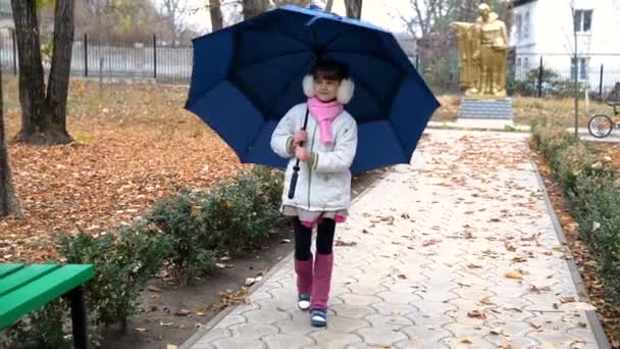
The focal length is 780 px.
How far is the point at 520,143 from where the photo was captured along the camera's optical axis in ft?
55.8

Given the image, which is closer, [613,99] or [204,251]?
[204,251]

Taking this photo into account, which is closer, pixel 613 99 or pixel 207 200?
pixel 207 200

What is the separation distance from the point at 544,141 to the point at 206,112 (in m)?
10.1

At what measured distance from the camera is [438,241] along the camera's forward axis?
23.3 ft

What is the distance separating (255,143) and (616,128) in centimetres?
1688

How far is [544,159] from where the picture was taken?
13344mm

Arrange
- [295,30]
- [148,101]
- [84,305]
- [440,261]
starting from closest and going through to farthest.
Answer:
[84,305] → [295,30] → [440,261] → [148,101]

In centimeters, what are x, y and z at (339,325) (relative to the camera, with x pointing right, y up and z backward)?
(17, -89, -464)

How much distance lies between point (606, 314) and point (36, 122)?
1103cm

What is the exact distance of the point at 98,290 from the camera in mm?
4027

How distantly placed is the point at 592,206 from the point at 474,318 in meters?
2.30

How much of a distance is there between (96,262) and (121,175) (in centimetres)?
655

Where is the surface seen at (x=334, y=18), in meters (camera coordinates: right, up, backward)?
(0.13, 0.80, -4.03)

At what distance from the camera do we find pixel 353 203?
9.04 meters

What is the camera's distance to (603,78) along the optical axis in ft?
127

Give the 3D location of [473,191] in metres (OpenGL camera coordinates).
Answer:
(2.13, -0.22, -10.16)

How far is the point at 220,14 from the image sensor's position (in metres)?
26.8

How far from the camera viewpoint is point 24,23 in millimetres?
12281

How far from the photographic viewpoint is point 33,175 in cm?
1038

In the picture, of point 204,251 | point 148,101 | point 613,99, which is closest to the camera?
point 204,251

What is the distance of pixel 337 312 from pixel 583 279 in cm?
208

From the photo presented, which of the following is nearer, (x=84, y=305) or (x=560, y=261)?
(x=84, y=305)
